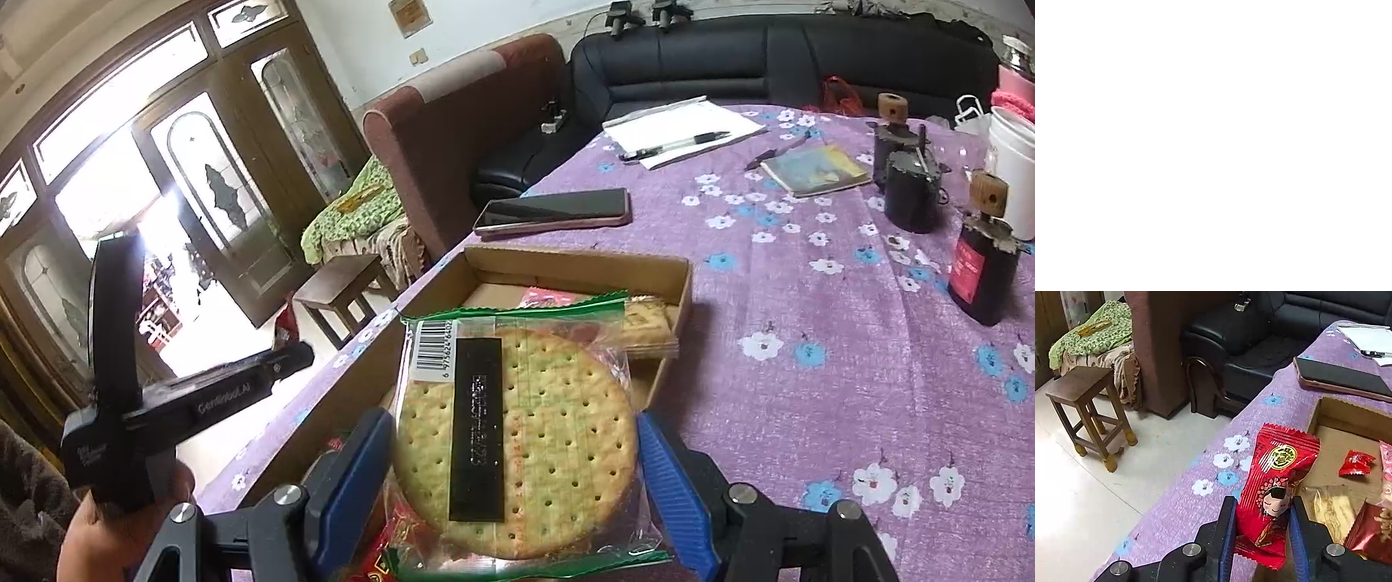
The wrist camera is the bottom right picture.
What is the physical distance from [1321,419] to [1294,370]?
11.3 cm

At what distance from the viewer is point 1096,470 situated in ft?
4.202

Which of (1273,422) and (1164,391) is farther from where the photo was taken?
(1164,391)

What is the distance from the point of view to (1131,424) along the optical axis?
1522 mm

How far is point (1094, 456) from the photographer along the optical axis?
4.454 ft

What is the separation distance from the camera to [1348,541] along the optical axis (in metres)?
0.147

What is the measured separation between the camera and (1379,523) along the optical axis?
14.4cm

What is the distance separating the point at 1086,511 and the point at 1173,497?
3.756 ft

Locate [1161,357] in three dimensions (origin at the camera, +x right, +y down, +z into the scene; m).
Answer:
(-0.282, -0.404, 1.205)

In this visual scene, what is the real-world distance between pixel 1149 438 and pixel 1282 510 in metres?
1.377

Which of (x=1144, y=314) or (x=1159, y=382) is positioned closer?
(x=1144, y=314)

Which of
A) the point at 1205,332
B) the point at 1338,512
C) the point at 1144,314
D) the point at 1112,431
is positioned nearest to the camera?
the point at 1338,512

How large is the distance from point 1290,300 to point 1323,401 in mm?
1314

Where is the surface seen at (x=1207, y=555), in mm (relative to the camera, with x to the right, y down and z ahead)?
(-4, 42, 79)

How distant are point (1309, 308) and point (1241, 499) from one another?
144.9cm

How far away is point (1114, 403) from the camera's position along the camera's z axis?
1182mm

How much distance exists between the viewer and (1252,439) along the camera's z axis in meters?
0.248

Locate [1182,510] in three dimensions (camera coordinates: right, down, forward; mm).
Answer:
(-28, 63, 201)

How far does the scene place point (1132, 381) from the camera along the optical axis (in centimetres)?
135.0

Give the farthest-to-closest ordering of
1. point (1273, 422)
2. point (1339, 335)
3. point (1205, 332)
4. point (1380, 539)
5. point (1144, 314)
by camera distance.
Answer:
1. point (1205, 332)
2. point (1144, 314)
3. point (1339, 335)
4. point (1273, 422)
5. point (1380, 539)

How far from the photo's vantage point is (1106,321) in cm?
193.4

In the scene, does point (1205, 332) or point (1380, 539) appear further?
point (1205, 332)

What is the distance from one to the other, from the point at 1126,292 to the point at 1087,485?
1.014 meters
